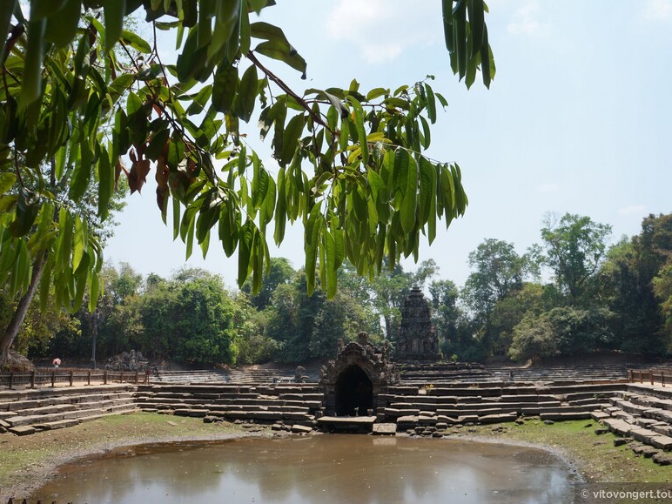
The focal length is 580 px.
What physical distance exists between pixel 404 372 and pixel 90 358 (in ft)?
88.3

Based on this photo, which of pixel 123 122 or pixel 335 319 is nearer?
pixel 123 122

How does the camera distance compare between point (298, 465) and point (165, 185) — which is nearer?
point (165, 185)

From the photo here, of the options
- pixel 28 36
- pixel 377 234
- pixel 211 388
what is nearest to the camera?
pixel 28 36

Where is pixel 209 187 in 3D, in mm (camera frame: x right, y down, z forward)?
(-449, -228, 2048)

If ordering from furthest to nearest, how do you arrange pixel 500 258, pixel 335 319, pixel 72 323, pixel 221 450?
pixel 500 258 > pixel 335 319 > pixel 72 323 > pixel 221 450

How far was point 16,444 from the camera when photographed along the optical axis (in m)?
13.7

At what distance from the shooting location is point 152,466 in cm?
1289

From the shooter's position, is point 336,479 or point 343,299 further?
point 343,299

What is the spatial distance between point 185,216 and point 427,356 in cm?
4219

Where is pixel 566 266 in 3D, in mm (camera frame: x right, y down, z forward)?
(21744, 1398, 54306)

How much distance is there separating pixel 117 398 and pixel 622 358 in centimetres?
3816

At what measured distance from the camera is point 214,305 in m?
44.6

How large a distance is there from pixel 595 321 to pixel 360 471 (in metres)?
38.3

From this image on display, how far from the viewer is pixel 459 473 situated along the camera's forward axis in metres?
11.8

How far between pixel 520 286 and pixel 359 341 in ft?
141

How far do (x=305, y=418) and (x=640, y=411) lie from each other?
1011 centimetres

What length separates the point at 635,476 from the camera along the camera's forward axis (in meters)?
9.98

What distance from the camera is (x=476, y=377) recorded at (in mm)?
32140

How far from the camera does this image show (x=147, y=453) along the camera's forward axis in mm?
14646

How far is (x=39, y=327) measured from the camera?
25.4m

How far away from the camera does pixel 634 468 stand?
1043cm

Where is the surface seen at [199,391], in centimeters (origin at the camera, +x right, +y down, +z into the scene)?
(-531, 543, 2252)
